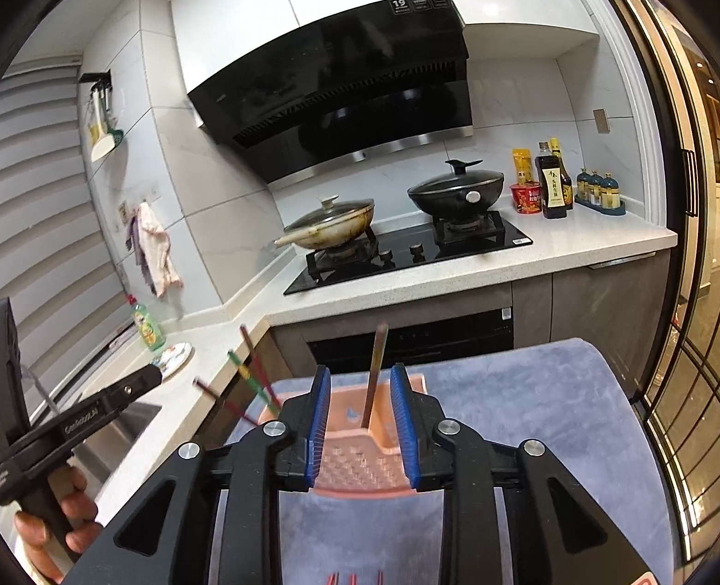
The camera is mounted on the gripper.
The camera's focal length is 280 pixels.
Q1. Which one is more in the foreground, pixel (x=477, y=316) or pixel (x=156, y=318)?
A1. pixel (x=477, y=316)

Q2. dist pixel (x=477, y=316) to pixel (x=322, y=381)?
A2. roughly 667 mm

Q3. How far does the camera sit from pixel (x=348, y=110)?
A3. roughly 879 mm

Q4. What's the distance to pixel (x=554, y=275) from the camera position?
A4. roughly 599 mm

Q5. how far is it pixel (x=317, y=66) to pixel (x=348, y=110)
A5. roughly 242 mm

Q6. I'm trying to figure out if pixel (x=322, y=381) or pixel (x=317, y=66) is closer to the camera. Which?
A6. pixel (x=322, y=381)

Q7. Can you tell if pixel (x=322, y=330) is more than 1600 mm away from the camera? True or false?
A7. false

